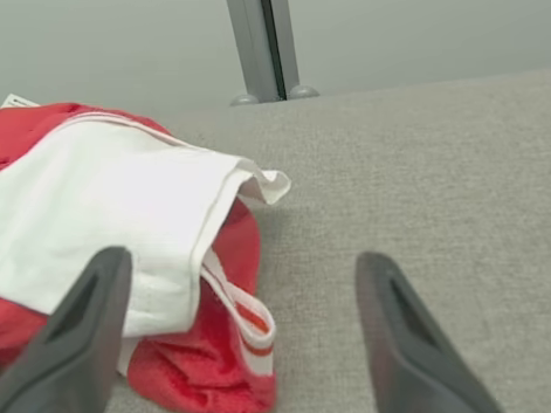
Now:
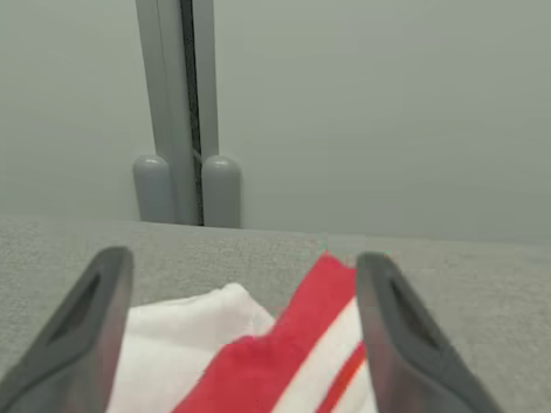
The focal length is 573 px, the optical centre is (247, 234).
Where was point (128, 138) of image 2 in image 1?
[223, 82]
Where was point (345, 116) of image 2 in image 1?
[404, 28]
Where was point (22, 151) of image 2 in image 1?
[138, 110]
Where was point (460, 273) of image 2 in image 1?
[509, 77]
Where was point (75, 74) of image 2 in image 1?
[175, 34]
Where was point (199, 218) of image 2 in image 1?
hidden
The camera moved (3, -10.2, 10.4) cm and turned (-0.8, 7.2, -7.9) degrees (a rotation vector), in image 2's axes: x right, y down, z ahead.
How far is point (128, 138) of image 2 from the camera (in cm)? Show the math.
Match in image 1: (223, 82)
Lens distortion: small
Corrected for the turn = (223, 82) rotated by (0.8, -7.2, 7.9) degrees = (172, 65)
Disparity in y = 65 - 138 = -73 px
Pixels from centre = 65 - 234 = -169 px
Depth = (focal length · move down - pixels from centre · move ahead) / disparity = (573 · (-10.2) - (-169) · 10.4) / (-73) = (-5844.6 - (-1757.6)) / (-73) = -4087 / (-73) = 56.0 cm
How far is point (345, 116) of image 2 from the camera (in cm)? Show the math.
Match in image 1: (404, 28)
Lens distortion: small
Corrected for the turn = (404, 28) rotated by (0.8, -7.2, 7.9) degrees = (356, 43)
Disparity in y = 43 - 116 = -73 px
Pixels from centre = 43 - 234 = -191 px
Depth = (focal length · move down - pixels from centre · move ahead) / disparity = (573 · (-10.2) - (-191) · 10.4) / (-73) = (-5844.6 - (-1986.4)) / (-73) = -3858.2 / (-73) = 52.9 cm
